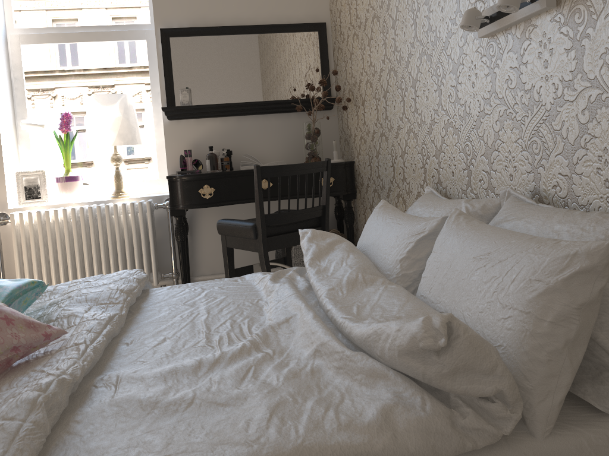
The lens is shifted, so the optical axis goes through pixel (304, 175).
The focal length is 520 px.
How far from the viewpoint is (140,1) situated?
3.53m

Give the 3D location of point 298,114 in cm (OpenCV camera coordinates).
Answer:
(-4, -40, 344)

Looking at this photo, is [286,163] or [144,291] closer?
[144,291]

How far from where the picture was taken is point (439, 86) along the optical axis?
1906 millimetres

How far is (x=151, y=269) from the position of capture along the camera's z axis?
3316 millimetres

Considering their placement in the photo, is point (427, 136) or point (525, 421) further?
point (427, 136)

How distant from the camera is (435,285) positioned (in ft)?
3.85

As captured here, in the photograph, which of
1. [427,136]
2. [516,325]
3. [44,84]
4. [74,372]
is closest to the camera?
[516,325]

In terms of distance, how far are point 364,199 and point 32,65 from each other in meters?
2.30

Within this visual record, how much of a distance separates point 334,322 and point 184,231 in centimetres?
200

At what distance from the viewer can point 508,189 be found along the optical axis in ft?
4.64

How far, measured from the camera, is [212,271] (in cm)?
338

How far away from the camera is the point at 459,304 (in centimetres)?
105

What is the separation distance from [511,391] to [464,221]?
1.66 feet

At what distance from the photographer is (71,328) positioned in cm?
123

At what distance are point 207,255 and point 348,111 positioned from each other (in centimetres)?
128

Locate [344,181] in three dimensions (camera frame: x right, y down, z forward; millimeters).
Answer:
(234, 36, 3100)

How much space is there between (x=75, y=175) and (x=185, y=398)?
2.90 m

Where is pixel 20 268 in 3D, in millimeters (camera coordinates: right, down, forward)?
(-1649, 544, 3048)

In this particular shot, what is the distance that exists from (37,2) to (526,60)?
10.5ft

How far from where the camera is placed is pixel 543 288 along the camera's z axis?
863mm

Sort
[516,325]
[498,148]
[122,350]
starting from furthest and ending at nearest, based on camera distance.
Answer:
[498,148] → [122,350] → [516,325]

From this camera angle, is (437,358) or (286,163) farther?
(286,163)
